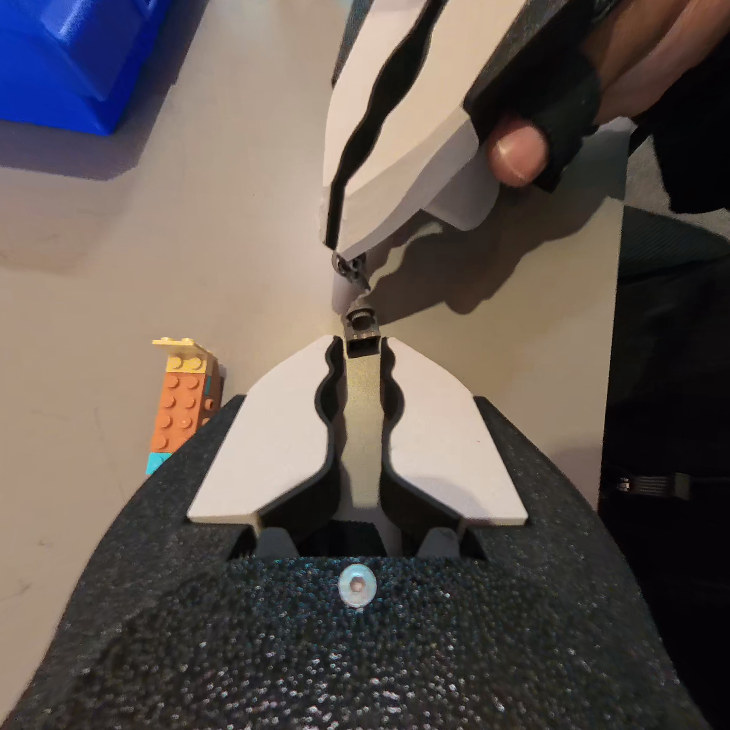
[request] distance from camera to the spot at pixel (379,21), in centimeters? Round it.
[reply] Approximately 11 cm
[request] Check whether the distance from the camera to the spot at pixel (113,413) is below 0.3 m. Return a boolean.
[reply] True
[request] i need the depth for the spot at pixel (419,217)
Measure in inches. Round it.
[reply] Approximately 7 in
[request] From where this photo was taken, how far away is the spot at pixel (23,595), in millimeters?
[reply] Approximately 122 mm
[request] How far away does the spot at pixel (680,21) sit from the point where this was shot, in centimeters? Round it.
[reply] Approximately 11 cm
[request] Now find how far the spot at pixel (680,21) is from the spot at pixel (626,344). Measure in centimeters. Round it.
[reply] Approximately 12 cm
